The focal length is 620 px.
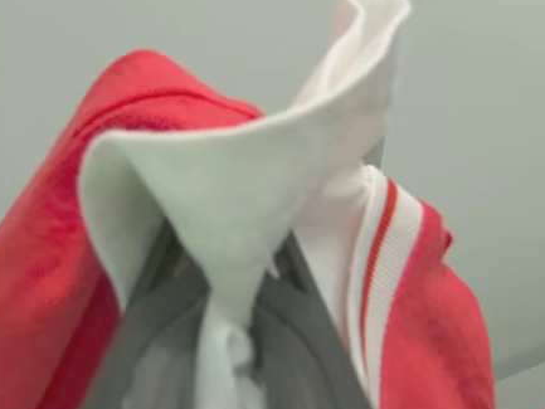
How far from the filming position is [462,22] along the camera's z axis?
0.842 m

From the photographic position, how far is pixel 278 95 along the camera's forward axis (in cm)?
67.7

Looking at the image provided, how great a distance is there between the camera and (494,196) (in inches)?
39.62

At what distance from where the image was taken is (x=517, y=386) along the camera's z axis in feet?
2.229

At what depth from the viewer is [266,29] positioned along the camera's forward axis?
64.2 centimetres

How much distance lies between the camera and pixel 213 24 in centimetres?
59.8

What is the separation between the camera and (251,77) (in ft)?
2.135

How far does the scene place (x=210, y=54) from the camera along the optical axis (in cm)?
60.9
